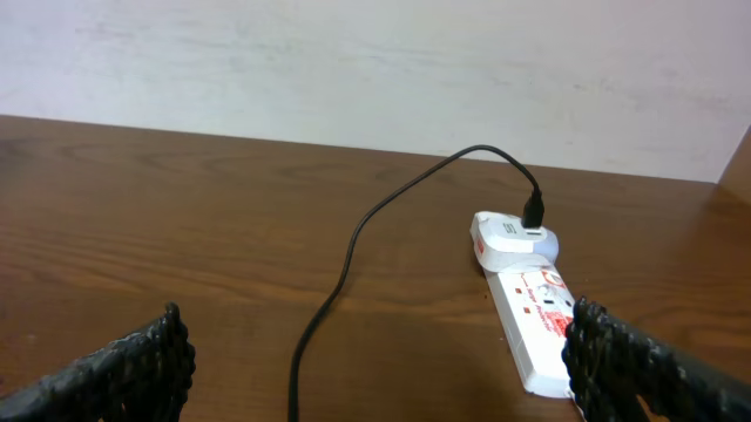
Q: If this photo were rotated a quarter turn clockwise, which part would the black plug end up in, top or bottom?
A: bottom
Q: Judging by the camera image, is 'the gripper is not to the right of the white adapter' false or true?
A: true
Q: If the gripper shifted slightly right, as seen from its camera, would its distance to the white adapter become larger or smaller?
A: smaller
